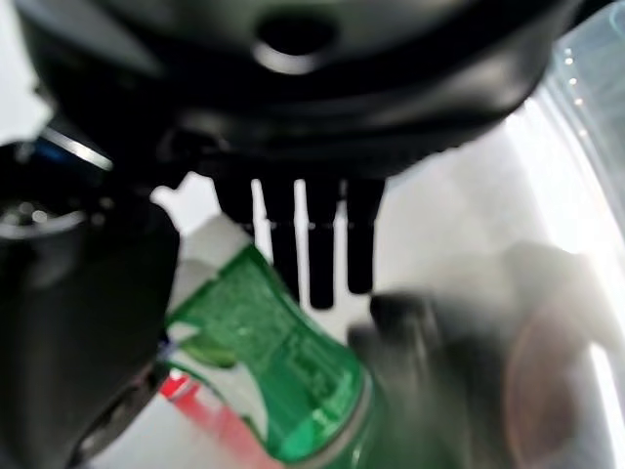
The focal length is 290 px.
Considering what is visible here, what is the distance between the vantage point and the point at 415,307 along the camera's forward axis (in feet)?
0.354

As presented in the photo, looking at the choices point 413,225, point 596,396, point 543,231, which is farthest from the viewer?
point 413,225

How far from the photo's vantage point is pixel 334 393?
3.46 inches

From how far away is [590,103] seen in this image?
0.383 ft

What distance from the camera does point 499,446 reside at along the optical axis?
0.235 feet

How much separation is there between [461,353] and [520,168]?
7.8 centimetres

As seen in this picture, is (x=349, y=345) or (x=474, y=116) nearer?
(x=474, y=116)

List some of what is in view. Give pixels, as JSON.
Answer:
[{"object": "green can", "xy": [265, 362]}]

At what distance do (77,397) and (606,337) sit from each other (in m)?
0.126

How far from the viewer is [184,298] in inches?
2.55

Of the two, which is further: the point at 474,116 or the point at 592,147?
the point at 592,147

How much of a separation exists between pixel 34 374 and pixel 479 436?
0.350 feet

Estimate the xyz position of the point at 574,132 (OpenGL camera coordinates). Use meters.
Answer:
(0.100, 0.043, -0.111)

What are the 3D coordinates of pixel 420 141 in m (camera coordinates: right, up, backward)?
(0.026, 0.025, -0.069)

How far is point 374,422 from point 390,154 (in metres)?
0.073

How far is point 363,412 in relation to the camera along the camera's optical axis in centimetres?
8.4

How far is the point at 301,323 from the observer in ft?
0.304

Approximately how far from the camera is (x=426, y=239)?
124 millimetres
